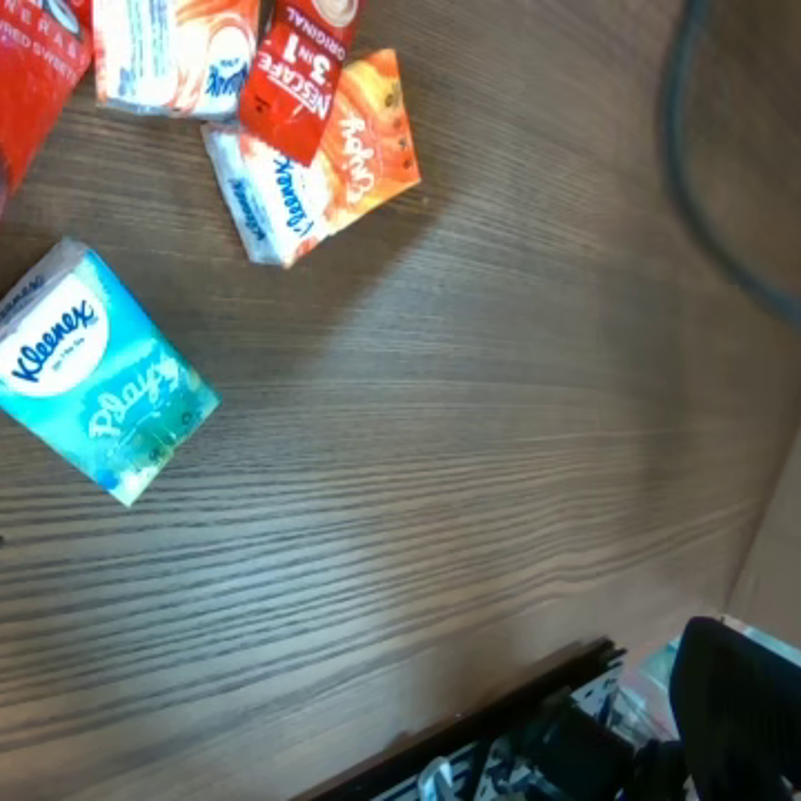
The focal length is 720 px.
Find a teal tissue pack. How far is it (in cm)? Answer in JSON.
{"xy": [67, 357], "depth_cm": 20.9}
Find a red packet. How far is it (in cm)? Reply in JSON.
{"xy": [290, 92], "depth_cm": 22.5}
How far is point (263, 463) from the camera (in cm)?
31.8
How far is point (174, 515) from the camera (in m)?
0.295
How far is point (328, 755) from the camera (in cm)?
43.4
